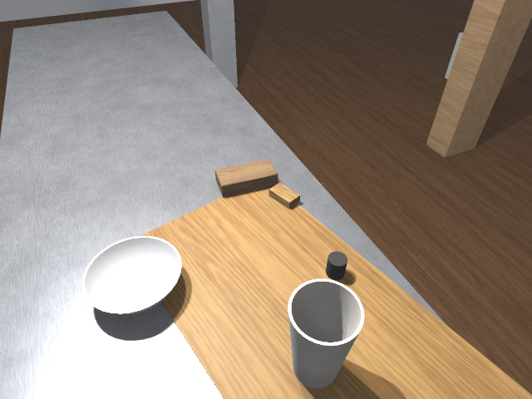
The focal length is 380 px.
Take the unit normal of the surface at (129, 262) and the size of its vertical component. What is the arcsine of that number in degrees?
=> 49
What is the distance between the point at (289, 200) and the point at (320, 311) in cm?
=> 23.8
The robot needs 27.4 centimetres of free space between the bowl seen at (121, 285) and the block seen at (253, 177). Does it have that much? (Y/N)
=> N
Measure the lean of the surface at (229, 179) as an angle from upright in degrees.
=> 89
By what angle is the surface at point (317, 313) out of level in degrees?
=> 85
